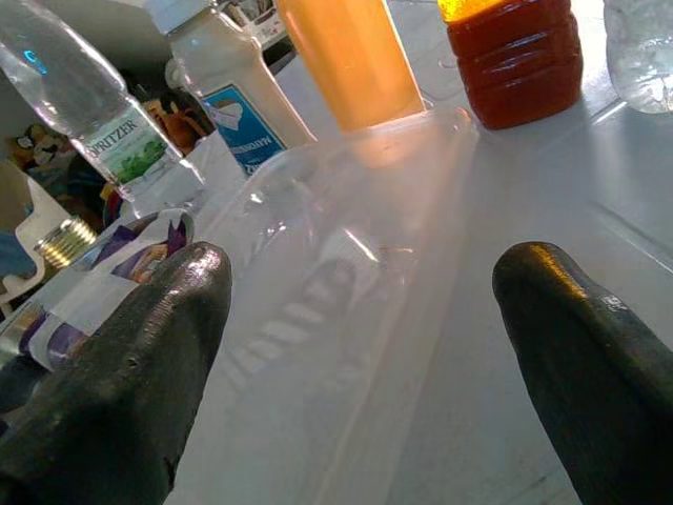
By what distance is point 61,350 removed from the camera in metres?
0.218

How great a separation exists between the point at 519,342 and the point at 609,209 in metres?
0.083

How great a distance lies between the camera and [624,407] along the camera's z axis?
0.061 metres

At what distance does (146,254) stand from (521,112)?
0.217 metres

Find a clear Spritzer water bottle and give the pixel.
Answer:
(88,110)

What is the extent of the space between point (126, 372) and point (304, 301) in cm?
12.9

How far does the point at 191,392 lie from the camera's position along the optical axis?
0.250ft

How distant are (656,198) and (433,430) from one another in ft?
0.339

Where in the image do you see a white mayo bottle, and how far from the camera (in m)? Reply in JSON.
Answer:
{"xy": [226, 88], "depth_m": 0.265}

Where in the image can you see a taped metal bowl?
(74, 284)

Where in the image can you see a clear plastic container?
(337, 241)

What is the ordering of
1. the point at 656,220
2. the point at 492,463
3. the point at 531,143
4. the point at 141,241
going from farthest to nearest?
the point at 141,241 > the point at 531,143 > the point at 656,220 > the point at 492,463

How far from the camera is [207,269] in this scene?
8.7 centimetres

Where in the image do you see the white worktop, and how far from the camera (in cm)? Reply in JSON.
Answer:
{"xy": [631, 189], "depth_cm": 14.6}

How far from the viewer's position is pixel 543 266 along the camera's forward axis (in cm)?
8.1

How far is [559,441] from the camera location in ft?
0.254

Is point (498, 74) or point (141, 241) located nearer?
point (498, 74)

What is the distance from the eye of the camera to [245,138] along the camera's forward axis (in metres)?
0.286

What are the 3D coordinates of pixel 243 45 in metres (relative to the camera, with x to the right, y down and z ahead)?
(-0.055, -0.121, 0.255)

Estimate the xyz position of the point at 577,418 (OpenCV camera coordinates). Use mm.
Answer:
(41, 28, 72)

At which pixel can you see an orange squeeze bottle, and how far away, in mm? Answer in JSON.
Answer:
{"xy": [353, 59], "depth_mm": 227}

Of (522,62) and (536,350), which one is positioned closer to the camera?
(536,350)

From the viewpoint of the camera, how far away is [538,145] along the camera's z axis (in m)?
0.193
